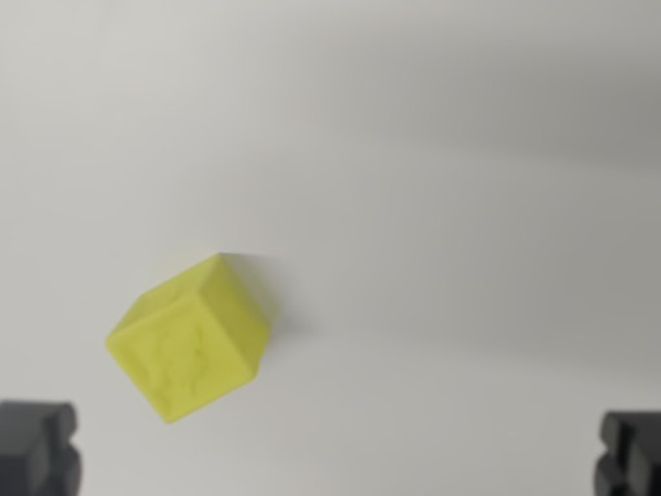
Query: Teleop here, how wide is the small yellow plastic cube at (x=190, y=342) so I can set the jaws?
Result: 2.9 inches.
